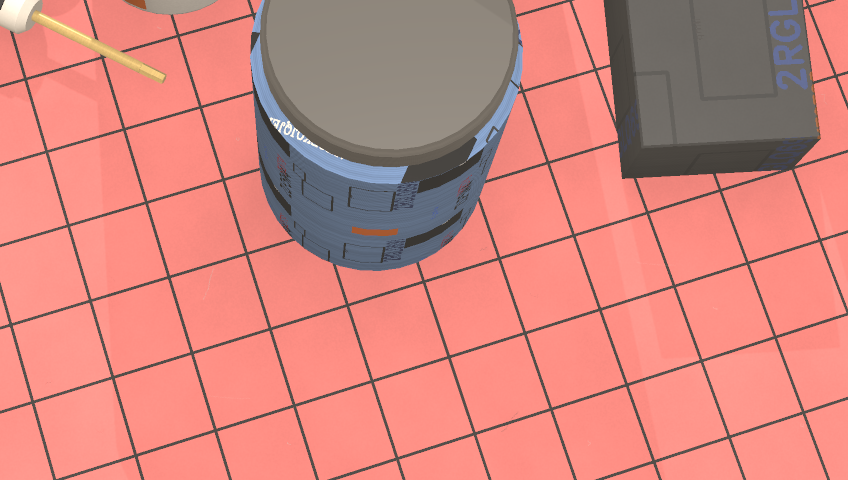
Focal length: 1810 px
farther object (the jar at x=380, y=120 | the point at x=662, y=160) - the point at x=662, y=160
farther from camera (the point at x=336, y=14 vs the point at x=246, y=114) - the point at x=246, y=114
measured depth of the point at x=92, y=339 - 69.0 cm
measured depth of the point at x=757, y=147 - 68.7 cm
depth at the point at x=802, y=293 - 71.2 cm
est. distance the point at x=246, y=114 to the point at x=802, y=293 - 23.0 cm
